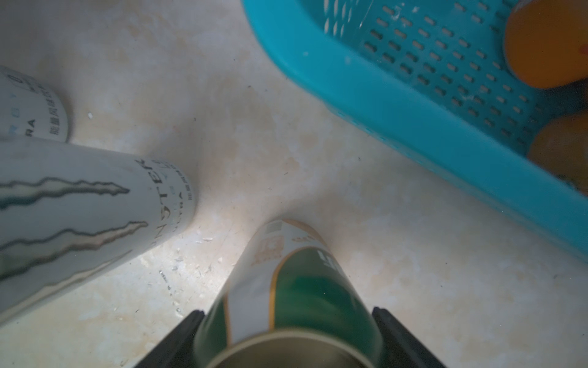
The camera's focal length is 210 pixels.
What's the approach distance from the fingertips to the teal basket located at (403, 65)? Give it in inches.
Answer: approximately 4.5 in
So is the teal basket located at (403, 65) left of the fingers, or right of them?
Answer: right
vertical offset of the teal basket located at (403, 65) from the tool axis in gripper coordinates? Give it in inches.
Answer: 3.9 in up
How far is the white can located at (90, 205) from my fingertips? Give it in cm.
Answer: approximately 8.8 cm
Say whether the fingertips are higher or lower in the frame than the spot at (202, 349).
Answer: higher
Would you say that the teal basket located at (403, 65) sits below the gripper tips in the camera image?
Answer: no
